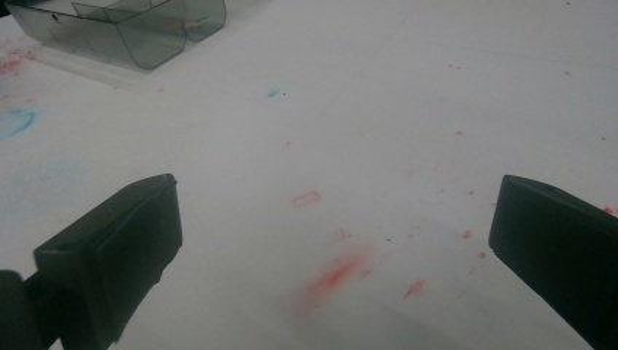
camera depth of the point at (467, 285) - 12.3 centimetres
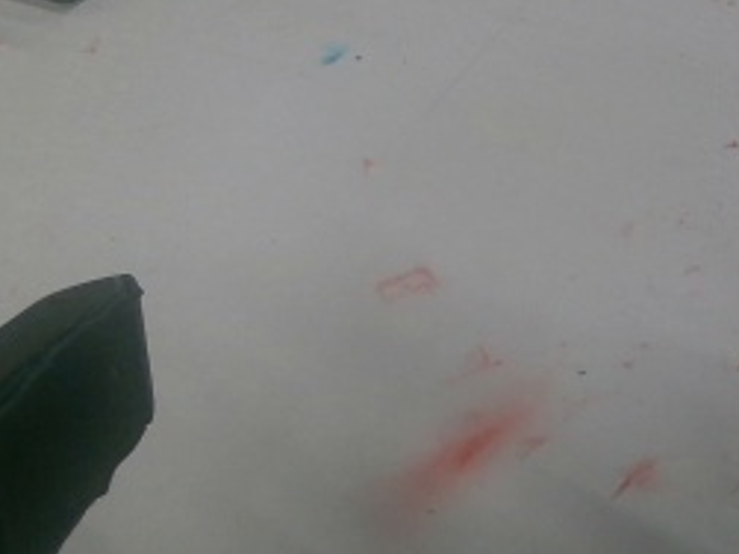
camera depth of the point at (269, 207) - 17.5 centimetres
